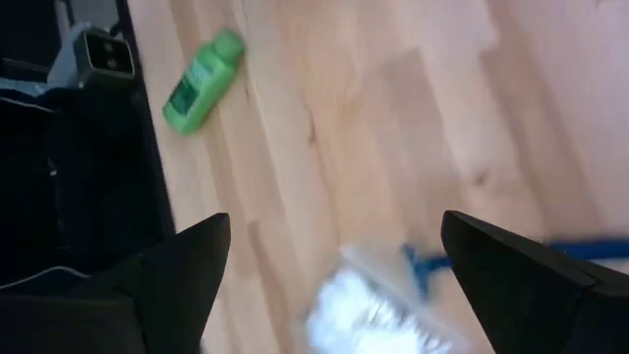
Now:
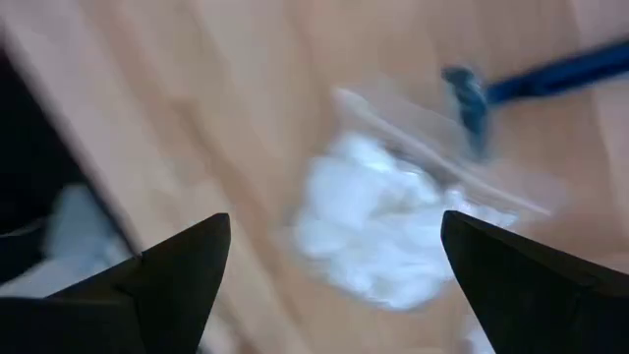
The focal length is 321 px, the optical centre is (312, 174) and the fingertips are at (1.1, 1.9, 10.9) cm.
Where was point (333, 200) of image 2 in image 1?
[332, 310]
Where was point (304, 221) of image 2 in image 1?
[313, 321]
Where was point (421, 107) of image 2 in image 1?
[388, 263]
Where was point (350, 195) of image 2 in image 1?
[342, 309]
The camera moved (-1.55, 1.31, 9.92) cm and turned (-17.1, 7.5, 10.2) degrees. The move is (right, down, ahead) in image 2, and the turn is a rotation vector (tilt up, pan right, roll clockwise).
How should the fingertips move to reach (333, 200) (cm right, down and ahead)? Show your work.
In image 1: (332, 310)
Lens distortion: small
With the camera's turn undone = (332, 310) rotated by (17.1, -7.5, -10.2) degrees = (304, 206)
Disparity in x = 304 - 333 = -29 px
Pixels from centre = 304 - 312 = -8 px
Depth = (focal length * move right - pixels from centre * move ahead) / disparity = (321 * (-1.55) - (-8) * 9.92) / (-29) = (-497.55 - (-79.36)) / (-29) = -418.19 / (-29) = 14.4 cm
Right of the camera = (x - centre x) * depth / focal length = (333 - 312) * 14.4 / 321 = 0.9 cm
Down from the camera = (y - centre y) * depth / focal length = (200 - 174) * 14.4 / 321 = 1.2 cm
Offset = (right, down, depth) - fingertips = (0.9, 1.2, 14.4) - (1.1, 1.9, 10.9) = (-0.2, -0.7, 3.5) cm
Between the fingers? no
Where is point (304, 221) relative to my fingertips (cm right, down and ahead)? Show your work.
In image 1: (313, 321)
Lens distortion: small, but there's too little parallax to triangulate reliably
Estimated depth ≈ 15.3 cm
Right of the camera = (x - centre x) * depth / focal length = (304 - 312) * 15.3 / 321 = -0.4 cm
Down from the camera = (y - centre y) * depth / focal length = (221 - 174) * 15.3 / 321 = 2.2 cm
Offset = (right, down, depth) - fingertips = (-0.4, 2.2, 15.3) - (1.1, 1.9, 10.9) = (-1.5, 0.3, 4.4) cm
Between the fingers? no
